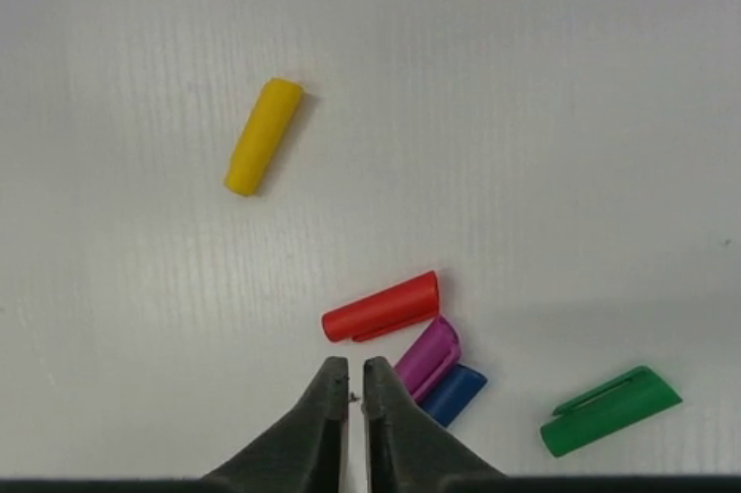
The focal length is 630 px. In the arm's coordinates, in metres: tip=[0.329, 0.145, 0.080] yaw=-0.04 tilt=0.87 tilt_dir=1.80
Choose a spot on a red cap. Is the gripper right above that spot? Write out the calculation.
Red cap: at (404, 304)
Going straight down, the gripper lands at: (410, 342)
Gap right in the picture ≈ -0.002 m
Gap up in the picture ≈ 0.013 m
Picture right, in the arm's axes = (cos(yaw), sin(yaw)) = (cos(-0.04), sin(-0.04)) = (0.999, -0.040)
Picture up, in the arm's axes = (-sin(yaw), cos(yaw)) = (0.040, 0.999)
Move = gap right × picture right + gap up × picture up = -0.002 × (0.999, -0.040) + 0.013 × (0.040, 0.999) = (-0.001, 0.013) m
Target = tip + move = (0.329, 0.145) + (-0.001, 0.013) = (0.328, 0.158) m
Distance to move = √((-0.001)² + 0.013²) = 0.013 m
Lined up (within 0.02 m)? 0.013 < 0.02, so yes
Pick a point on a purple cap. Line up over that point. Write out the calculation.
Purple cap: at (433, 355)
Going straight down, the gripper lands at: (410, 342)
Gap right in the picture ≈ 0.008 m
Gap up in the picture ≈ -0.004 m
Picture right, in the arm's axes = (cos(yaw), sin(yaw)) = (cos(-0.04), sin(-0.04)) = (0.999, -0.040)
Picture up, in the arm's axes = (-sin(yaw), cos(yaw)) = (0.040, 0.999)
Move = gap right × picture right + gap up × picture up = 0.008 × (0.999, -0.040) + (-0.004) × (0.040, 0.999) = (0.008, -0.004) m
Target = tip + move = (0.329, 0.145) + (0.008, -0.004) = (0.337, 0.141) m
Distance to move = √(0.008² + (-0.004)²) = 0.009 m
Lined up already (within 0.02 m)? 0.009 < 0.02, so yes
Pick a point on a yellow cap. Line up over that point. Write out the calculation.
Yellow cap: at (280, 96)
Going straight down, the gripper lands at: (410, 342)
Gap right in the picture ≈ -0.043 m
Gap up in the picture ≈ 0.081 m
Picture right, in the arm's axes = (cos(yaw), sin(yaw)) = (cos(-0.04), sin(-0.04)) = (0.999, -0.040)
Picture up, in the arm's axes = (-sin(yaw), cos(yaw)) = (0.040, 0.999)
Move = gap right × picture right + gap up × picture up = -0.043 × (0.999, -0.040) + 0.081 × (0.040, 0.999) = (-0.040, 0.083) m
Target = tip + move = (0.329, 0.145) + (-0.040, 0.083) = (0.289, 0.228) m
Distance to move = √((-0.040)² + 0.083²) = 0.092 m
Lined up already (within 0.02 m)? 0.092 ≥ 0.02, so no
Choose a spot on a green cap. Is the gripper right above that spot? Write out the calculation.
Green cap: at (638, 395)
Going straight down, the gripper lands at: (410, 342)
Gap right in the picture ≈ 0.071 m
Gap up in the picture ≈ -0.013 m
Picture right, in the arm's axes = (cos(yaw), sin(yaw)) = (cos(-0.04), sin(-0.04)) = (0.999, -0.040)
Picture up, in the arm's axes = (-sin(yaw), cos(yaw)) = (0.040, 0.999)
Move = gap right × picture right + gap up × picture up = 0.071 × (0.999, -0.040) + (-0.013) × (0.040, 0.999) = (0.070, -0.016) m
Target = tip + move = (0.329, 0.145) + (0.070, -0.016) = (0.399, 0.129) m
Distance to move = √(0.070² + (-0.016)²) = 0.072 m
Lined up (within 0.02 m)? 0.072 ≥ 0.02, so no
